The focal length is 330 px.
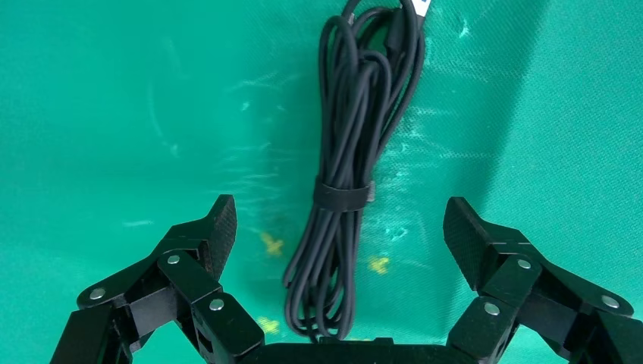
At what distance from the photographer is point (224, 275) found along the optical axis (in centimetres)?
20.7

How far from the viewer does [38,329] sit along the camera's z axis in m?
0.24

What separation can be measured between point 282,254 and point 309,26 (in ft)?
0.41

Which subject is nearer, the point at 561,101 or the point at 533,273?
the point at 533,273

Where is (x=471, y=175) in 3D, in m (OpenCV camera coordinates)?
(0.078, -0.005, 0.171)

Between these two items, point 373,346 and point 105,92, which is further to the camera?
point 105,92

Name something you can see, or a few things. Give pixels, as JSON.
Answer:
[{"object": "data cable", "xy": [352, 159]}]

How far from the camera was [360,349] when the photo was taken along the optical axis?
7.1cm

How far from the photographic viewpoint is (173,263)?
10.3 cm

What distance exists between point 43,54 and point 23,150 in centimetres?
6.0

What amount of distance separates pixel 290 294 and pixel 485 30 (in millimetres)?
162

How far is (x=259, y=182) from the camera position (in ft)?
0.61

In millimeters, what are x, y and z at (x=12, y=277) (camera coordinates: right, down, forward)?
(-213, 63, 225)

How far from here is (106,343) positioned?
0.258 ft

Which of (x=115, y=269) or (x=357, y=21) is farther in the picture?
(x=115, y=269)

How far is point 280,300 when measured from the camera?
209 mm

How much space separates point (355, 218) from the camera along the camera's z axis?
0.17 meters

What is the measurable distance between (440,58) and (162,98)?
143mm
